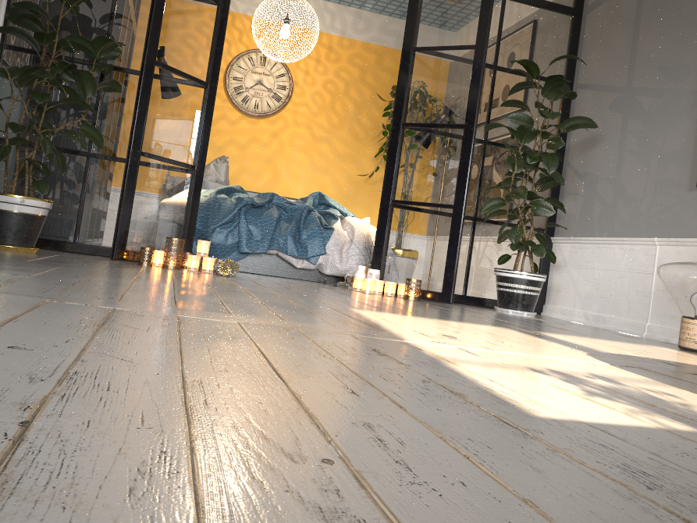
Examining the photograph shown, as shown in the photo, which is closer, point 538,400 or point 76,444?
point 76,444

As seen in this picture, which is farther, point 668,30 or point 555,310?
point 555,310

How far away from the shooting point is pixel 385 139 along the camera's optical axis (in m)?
7.67

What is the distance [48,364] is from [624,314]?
4005 mm

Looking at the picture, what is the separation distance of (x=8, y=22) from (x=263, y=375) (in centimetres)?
405

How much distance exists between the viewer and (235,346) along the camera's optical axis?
142 centimetres

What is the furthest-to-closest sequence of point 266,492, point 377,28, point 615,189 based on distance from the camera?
point 377,28 > point 615,189 > point 266,492

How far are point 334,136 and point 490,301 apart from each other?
3148 mm

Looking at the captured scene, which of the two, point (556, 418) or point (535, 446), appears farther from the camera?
point (556, 418)

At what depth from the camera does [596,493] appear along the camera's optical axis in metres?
0.74

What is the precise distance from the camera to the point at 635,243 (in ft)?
14.1

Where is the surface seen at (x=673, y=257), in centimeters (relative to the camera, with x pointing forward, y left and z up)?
(399, -188, 2)

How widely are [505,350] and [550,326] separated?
1870 millimetres

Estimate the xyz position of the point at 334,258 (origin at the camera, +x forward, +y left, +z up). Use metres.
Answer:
(5.19, 0.11, 0.02)

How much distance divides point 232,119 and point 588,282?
413 cm

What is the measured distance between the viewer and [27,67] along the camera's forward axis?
3.82 meters

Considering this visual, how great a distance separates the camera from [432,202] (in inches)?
186

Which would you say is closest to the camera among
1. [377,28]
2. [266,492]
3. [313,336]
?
[266,492]

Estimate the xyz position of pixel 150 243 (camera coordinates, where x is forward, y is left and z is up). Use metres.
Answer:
(4.27, 1.22, 0.11)

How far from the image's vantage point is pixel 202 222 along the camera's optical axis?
4984 millimetres

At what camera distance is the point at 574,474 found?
800 mm

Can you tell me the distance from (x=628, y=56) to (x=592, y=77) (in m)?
0.41

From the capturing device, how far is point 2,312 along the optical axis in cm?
140
